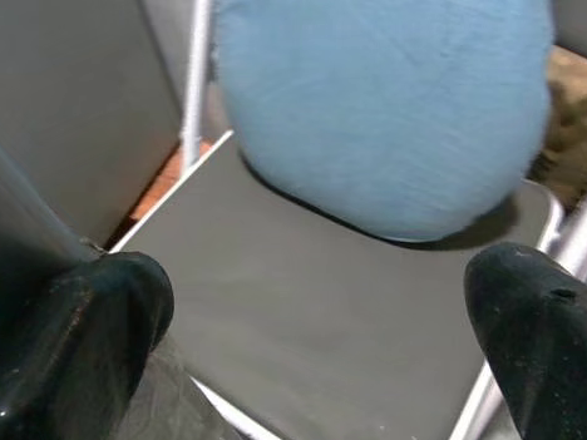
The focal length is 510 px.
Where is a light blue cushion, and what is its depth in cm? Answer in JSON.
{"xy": [381, 67], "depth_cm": 37.7}
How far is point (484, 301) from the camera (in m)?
0.10
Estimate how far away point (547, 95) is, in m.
0.36
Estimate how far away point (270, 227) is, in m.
0.54
